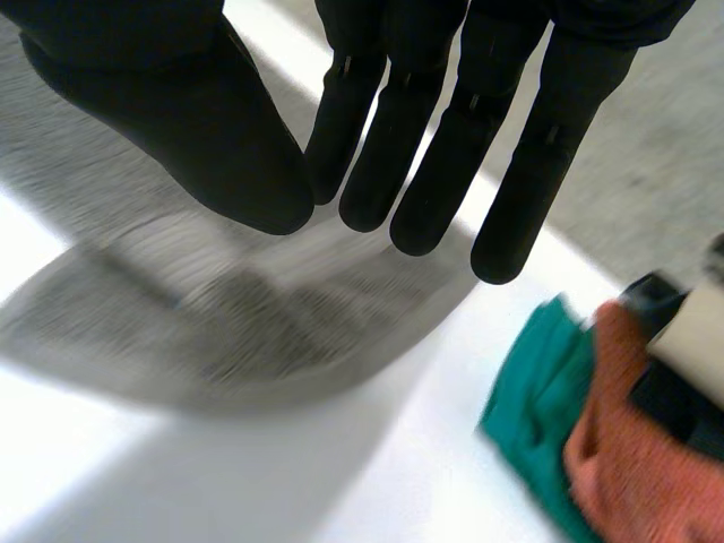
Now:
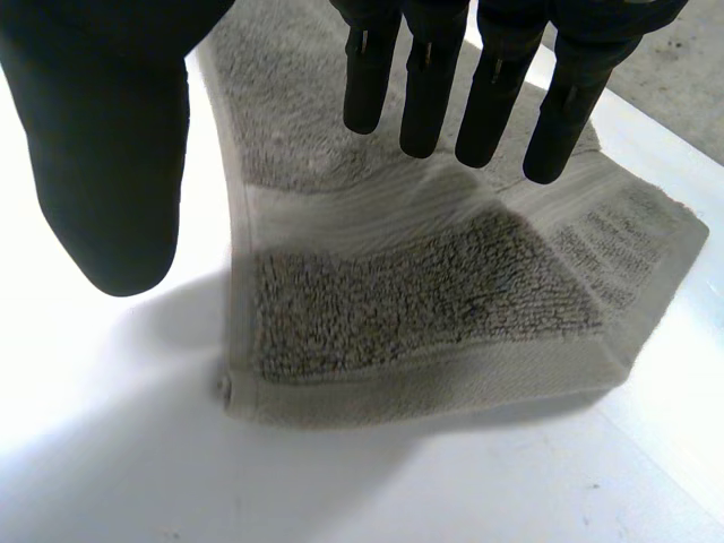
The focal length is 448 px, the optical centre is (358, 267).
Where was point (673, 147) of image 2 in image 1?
[487, 197]
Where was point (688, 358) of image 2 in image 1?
[409, 465]
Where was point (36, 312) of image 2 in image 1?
out of view
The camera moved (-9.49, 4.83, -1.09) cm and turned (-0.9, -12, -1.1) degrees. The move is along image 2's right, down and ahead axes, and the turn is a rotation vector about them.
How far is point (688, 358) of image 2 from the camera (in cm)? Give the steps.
In image 1: (409, 465)
Lens distortion: small
Corrected for the turn = (409, 465) rotated by (0.9, 12, 1.1) degrees = (503, 467)
Disparity in x = 503 - 688 = -185 px
Pixels from centre = 503 - 358 = 145 px
Depth = (focal length × move right - pixels from centre × move ahead) / disparity = (448 × (-9.49) - 145 × (-1.09)) / (-185) = (-4251.52 - (-158.05)) / (-185) = -4093.47 / (-185) = 22.1 cm
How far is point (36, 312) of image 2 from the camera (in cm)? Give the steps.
In image 1: out of view, so can't triangulate
Depth by eye ≈ 12.4 cm
